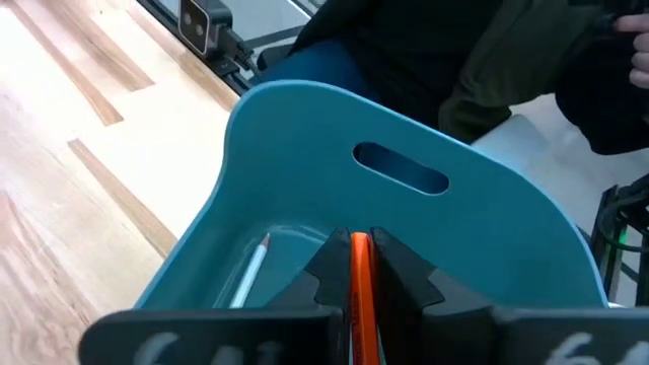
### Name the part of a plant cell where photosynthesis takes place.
The chloroplast

### please estimate depth for the point at <272, 206>
I need it in millimeters.
235 mm

### In this image, which is closer: the point at <568, 348> or the point at <84, 87>?
The point at <568, 348>

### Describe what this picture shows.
A dark gripper holds an orange object over a teal bin with a white pencil-like item inside, next to a wooden surface, with a person sitting behind.

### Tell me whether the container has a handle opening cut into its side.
Yes, there is an oval slot cut into its side.

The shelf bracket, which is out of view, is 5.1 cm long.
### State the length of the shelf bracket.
5.1 cm

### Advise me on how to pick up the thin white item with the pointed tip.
Grip it gently around the middle.

### Guess how far the teal tray at <305, 133> is from the lens. I need it in millimeters.
190 mm

